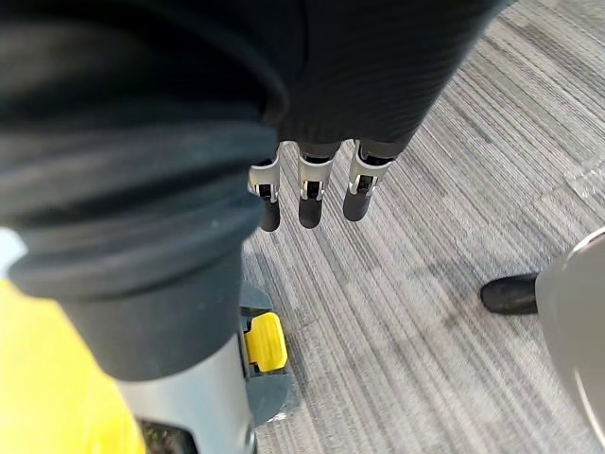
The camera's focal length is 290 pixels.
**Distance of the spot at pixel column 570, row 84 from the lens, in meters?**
about 0.559 m

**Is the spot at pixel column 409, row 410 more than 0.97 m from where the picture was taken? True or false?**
false

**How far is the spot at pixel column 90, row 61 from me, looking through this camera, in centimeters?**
about 3.8 cm

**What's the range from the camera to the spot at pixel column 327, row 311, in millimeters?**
about 616 mm

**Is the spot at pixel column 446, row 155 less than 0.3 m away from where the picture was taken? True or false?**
false

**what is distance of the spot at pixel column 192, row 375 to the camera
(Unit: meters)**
about 0.061 m

